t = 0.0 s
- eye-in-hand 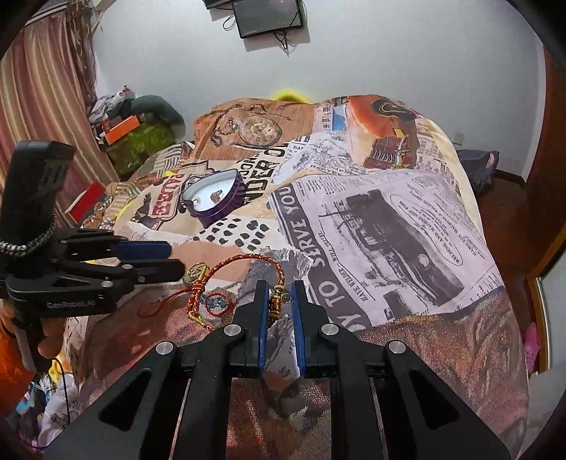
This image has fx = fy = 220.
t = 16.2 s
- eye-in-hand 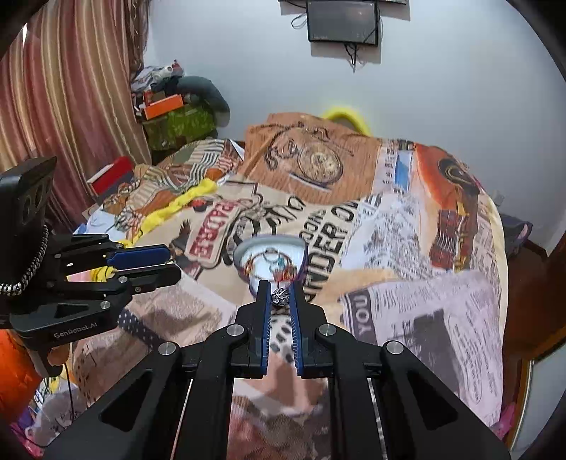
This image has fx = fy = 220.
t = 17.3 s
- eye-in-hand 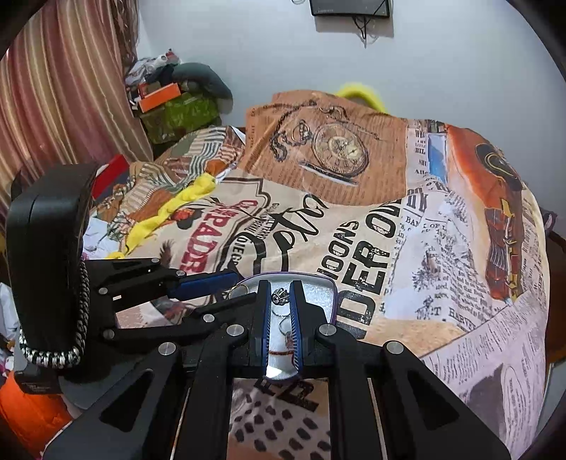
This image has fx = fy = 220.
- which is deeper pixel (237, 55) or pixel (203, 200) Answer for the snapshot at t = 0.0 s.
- pixel (237, 55)
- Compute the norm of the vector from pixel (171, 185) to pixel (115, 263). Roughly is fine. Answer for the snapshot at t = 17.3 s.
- 73 centimetres
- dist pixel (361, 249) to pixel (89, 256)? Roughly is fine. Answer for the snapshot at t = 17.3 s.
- 77 centimetres
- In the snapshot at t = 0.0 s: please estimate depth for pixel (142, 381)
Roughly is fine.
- 5 centimetres
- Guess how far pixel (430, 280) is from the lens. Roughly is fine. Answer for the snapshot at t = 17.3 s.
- 18 centimetres
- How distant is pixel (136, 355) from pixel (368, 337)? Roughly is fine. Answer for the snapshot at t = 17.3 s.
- 18 centimetres
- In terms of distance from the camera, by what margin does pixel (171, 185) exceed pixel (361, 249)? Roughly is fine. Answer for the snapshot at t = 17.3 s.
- 55 centimetres
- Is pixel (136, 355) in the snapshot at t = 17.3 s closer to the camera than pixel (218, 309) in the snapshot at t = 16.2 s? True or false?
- true
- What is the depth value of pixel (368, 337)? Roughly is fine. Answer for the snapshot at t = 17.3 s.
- 17 centimetres
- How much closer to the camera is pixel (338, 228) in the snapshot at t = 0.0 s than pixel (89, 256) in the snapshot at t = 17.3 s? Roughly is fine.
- 29 centimetres
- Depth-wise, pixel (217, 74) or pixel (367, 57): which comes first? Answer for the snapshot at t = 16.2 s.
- pixel (367, 57)
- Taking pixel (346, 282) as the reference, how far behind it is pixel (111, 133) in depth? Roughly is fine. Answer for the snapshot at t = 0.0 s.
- 94 centimetres
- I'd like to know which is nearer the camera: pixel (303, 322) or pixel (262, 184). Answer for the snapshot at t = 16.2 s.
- pixel (303, 322)
